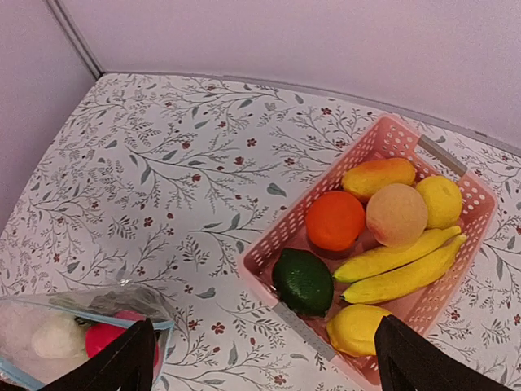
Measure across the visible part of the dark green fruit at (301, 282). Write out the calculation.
True size ≈ 7.0 cm
Edge pixels: (272, 278), (333, 287)
Size in pixels = √((333 - 272)² + (287 - 278)²) = 62 px
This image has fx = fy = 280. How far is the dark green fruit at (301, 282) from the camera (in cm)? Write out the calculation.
Distance = focal length · true size / size in pixels = 280 · 7.0 / 62 = 31.6 cm
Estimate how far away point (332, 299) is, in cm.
29.9
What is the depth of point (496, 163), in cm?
38.5
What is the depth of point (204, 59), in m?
0.54
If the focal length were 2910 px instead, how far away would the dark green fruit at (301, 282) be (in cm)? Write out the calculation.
Distance = focal length · true size / size in pixels = 2910 · 7.0 / 62 = 328.5 cm
